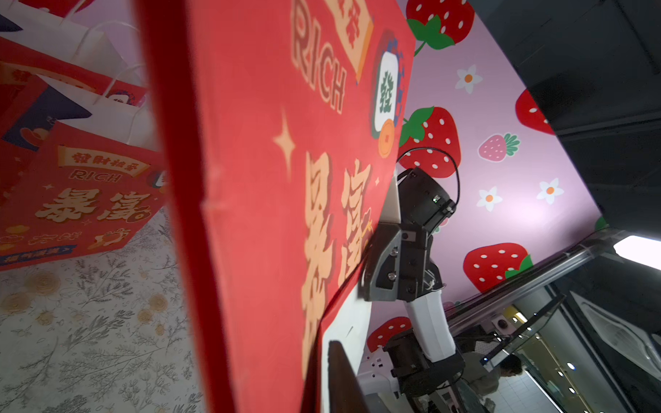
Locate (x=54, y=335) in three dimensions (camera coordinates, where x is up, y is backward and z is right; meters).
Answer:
(-0.178, -0.330, -0.408)

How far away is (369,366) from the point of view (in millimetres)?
501

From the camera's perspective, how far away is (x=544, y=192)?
64.2 cm

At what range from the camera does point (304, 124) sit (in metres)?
0.06

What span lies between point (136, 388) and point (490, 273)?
0.83m

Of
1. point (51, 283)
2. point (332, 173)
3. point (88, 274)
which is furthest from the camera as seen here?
point (88, 274)

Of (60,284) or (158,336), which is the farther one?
(158,336)

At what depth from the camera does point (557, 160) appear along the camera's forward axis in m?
0.63

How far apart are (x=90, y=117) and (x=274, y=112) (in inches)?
14.98

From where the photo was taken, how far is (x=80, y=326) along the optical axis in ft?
1.18

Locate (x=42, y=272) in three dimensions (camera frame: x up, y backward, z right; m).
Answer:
(-0.098, -0.360, -0.464)

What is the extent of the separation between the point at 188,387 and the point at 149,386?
0.49 meters

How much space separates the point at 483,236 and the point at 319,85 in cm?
74.2

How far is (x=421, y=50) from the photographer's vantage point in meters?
0.63

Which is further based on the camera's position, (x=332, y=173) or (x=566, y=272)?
(x=566, y=272)

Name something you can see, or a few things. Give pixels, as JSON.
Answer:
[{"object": "bag", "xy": [264, 173]}]

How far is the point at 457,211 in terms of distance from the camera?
2.219ft

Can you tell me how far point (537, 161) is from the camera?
0.63 m
